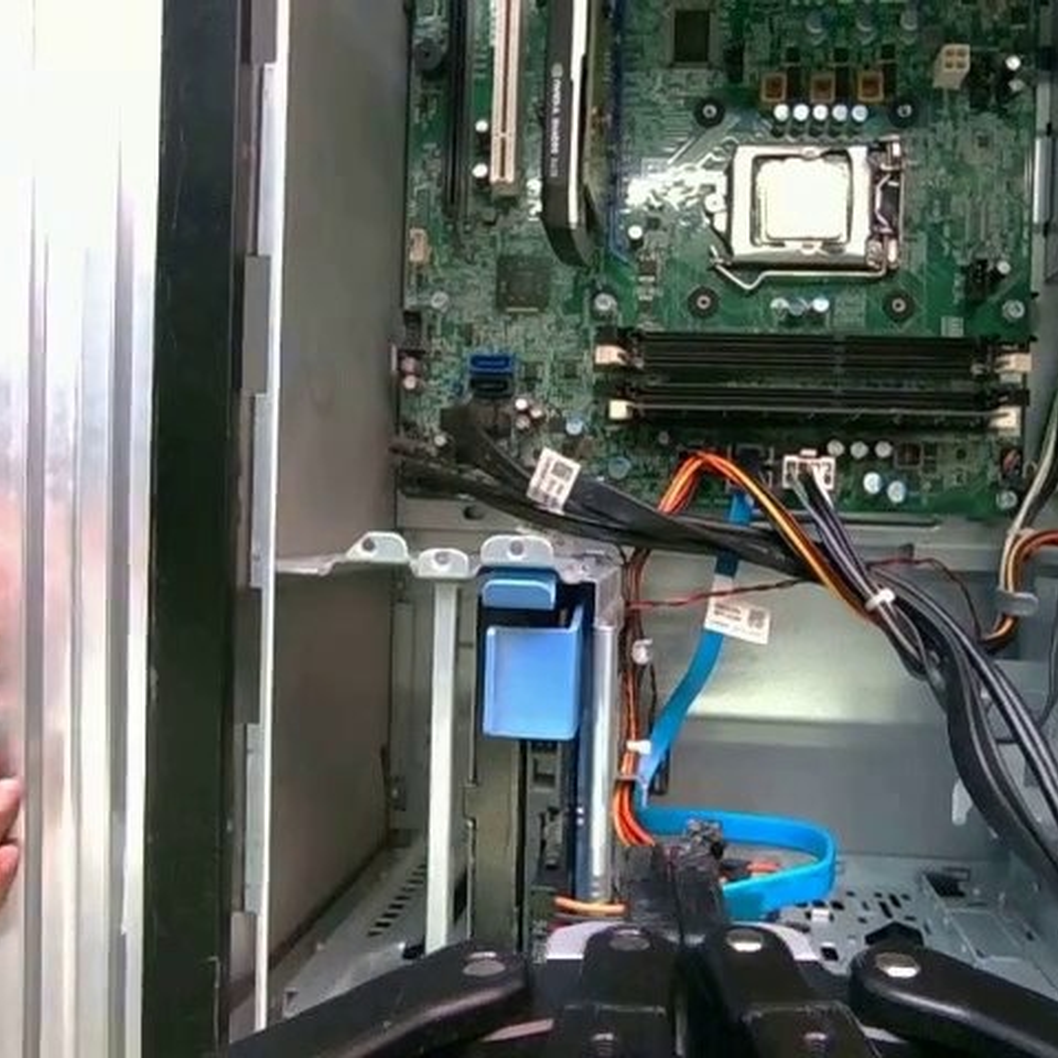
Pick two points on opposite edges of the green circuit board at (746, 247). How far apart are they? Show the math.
Physical span ≈ 24.1 cm
Endpoints: (409, 234), (1030, 259)
Apparent span = √((1030 - 409)² + (259 - 234)²) = 622 px
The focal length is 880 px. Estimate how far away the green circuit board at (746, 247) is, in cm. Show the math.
Depth = focal length · physical span / apparent span = 880 · 24.1 / 622 = 34.1 cm
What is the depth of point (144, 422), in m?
0.38
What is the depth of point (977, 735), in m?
0.24
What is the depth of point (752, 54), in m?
0.34
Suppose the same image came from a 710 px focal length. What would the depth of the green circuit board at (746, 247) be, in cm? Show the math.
Depth = focal length · physical span / apparent span = 710 · 24.1 / 622 = 27.5 cm
